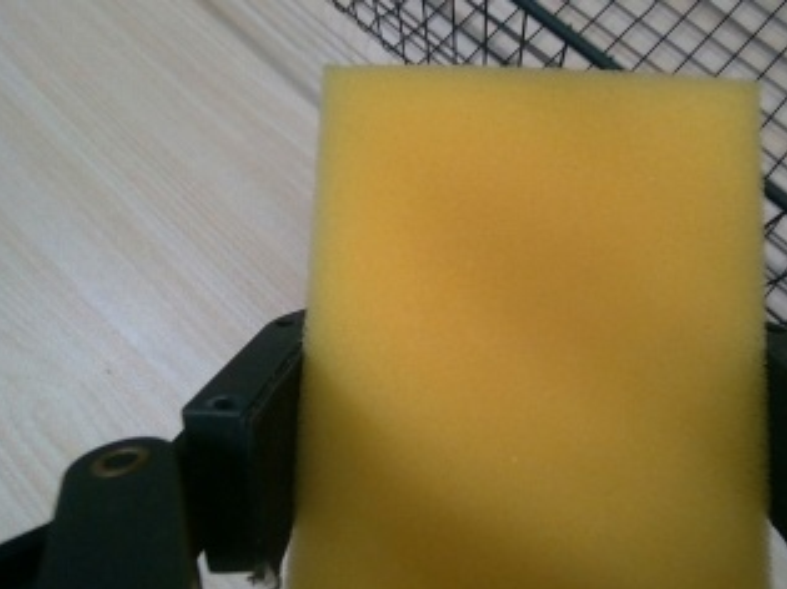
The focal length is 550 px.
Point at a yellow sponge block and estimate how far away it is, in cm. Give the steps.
Pixel: (530, 447)
Opposite edges: (306, 333), (760, 333)
Apparent span = 760 - 306 = 454 px
Actual span ≈ 6.4 cm
Distance from the camera = focal length * actual span / apparent span = 550 * 6.4 / 454 = 7.8 cm
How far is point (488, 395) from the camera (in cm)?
7.3
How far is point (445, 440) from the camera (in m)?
0.073
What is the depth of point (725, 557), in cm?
7.3
